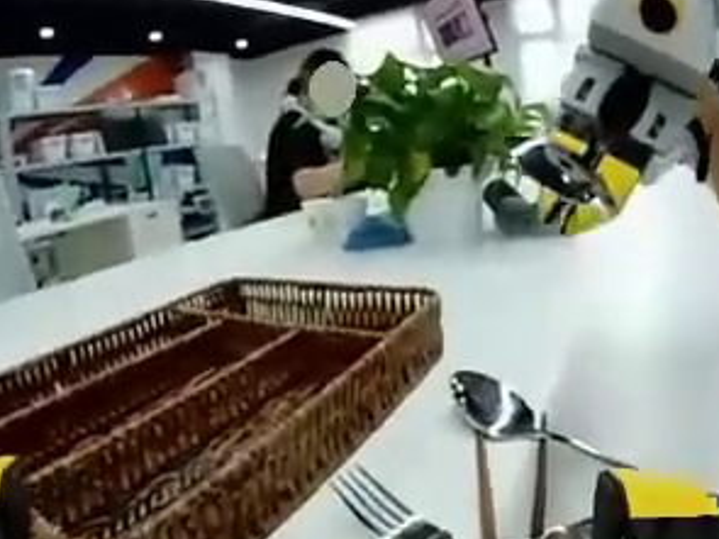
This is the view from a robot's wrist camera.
[request] What's the additional depth of point (157, 40) compared with point (649, 240)?
[reply] 162.9in
[request] Is point (28, 154) less than 80in out from the lens? True or false?
[reply] false
[request] Please compare point (110, 347) and point (88, 147) and say which is nearer to the camera.
[reply] point (110, 347)
[request] depth from camera for point (717, 432)
[reply] 9.6in
[request] From the camera, how far is point (383, 132)?
[reply] 30.4in
